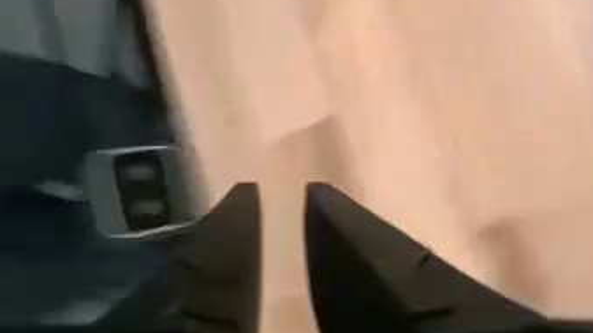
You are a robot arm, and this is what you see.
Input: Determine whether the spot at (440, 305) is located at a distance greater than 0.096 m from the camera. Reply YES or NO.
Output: NO
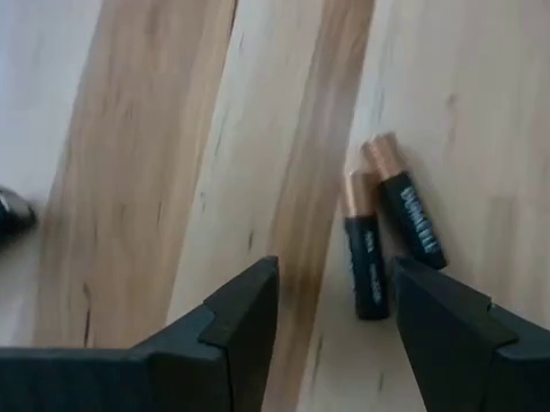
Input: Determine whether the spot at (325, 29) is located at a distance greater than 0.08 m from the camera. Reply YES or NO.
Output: YES
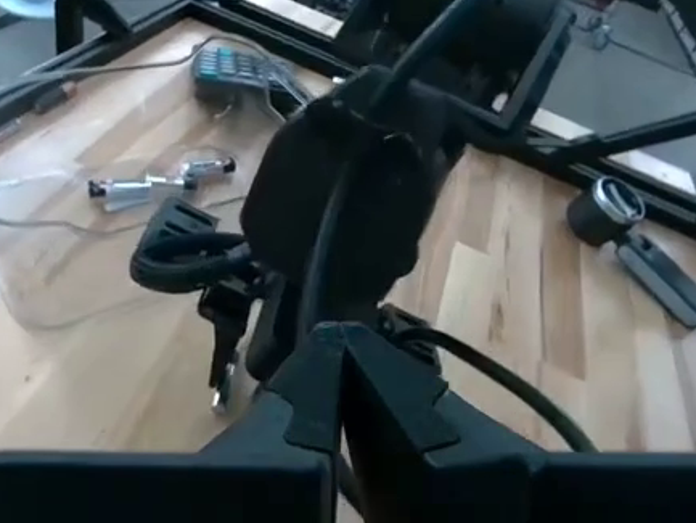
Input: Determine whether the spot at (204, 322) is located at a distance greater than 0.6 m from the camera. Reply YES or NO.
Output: NO
